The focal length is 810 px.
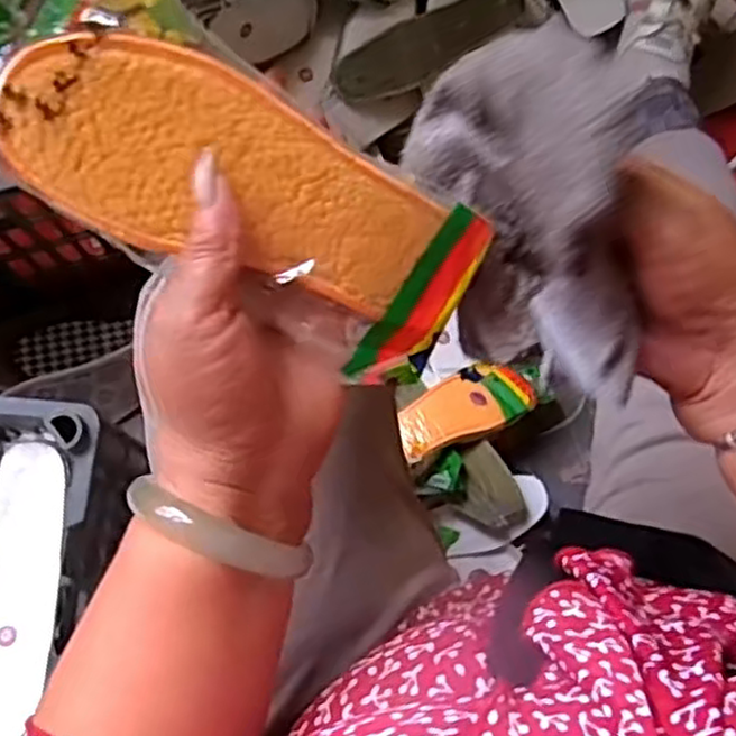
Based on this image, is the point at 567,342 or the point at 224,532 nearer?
the point at 224,532

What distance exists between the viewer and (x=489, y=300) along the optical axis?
13.80 inches

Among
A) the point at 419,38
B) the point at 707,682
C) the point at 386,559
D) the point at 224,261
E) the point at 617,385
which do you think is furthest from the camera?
the point at 419,38

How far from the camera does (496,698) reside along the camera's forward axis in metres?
0.25

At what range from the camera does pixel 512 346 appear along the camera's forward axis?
35.4 centimetres

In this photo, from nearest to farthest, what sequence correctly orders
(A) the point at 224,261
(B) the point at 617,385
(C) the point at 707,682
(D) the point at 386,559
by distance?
1. (C) the point at 707,682
2. (A) the point at 224,261
3. (B) the point at 617,385
4. (D) the point at 386,559

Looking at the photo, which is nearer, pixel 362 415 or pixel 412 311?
pixel 412 311

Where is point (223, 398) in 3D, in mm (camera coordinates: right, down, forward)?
(-50, 11, 282)

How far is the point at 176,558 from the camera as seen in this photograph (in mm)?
288

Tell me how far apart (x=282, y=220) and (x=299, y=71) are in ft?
2.20

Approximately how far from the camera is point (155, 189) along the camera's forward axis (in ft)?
0.96

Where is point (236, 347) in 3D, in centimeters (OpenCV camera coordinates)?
(-4.5, -0.7, 28.4)

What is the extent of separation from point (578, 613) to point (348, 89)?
71.9cm

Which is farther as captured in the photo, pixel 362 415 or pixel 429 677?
pixel 362 415

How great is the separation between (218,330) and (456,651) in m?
0.15

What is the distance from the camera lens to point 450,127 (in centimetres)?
33.6

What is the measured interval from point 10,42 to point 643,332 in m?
0.25

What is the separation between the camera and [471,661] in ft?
1.00

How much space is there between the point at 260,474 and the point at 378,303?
81 millimetres

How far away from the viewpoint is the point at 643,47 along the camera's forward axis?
2.737 feet

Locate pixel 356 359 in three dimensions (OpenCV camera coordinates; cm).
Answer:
(-0.4, -0.3, 32.0)

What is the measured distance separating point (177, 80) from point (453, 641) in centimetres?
23.0

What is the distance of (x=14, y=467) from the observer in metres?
0.60
